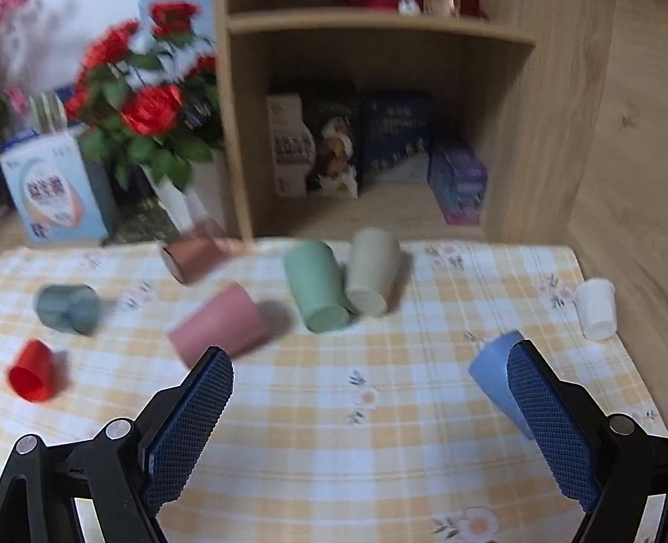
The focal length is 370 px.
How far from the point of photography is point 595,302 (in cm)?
40.1

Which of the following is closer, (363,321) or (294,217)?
(363,321)

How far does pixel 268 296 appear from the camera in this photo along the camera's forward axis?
20.10 inches

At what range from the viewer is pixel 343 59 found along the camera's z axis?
0.710 meters

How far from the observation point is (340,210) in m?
0.730

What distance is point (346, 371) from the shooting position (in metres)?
0.408

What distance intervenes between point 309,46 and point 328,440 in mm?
739

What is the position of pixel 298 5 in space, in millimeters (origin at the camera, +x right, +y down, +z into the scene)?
(-87, -547, 625)

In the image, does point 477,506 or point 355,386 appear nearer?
point 477,506

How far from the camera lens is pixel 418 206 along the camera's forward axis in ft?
2.409

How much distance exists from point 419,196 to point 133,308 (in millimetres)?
594

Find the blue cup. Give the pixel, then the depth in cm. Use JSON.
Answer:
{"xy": [492, 382], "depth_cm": 33.9}

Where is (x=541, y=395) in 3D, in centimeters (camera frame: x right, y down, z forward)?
(5.4, 3.4, 8.3)

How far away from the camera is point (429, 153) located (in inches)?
30.47

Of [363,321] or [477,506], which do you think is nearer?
[477,506]

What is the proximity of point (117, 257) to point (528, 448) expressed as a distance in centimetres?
68.2

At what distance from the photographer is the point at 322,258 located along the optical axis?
46.9 cm

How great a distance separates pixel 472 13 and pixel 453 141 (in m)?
0.288
